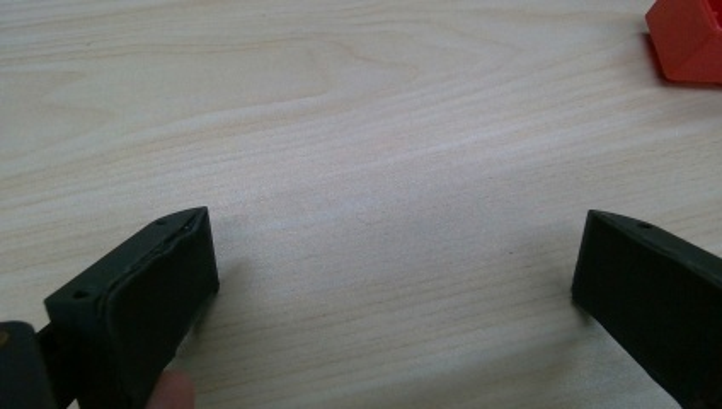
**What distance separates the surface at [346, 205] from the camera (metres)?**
0.108 m.

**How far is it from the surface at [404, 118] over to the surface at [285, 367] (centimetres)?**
8.2 cm.

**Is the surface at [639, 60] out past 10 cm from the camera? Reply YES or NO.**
YES.

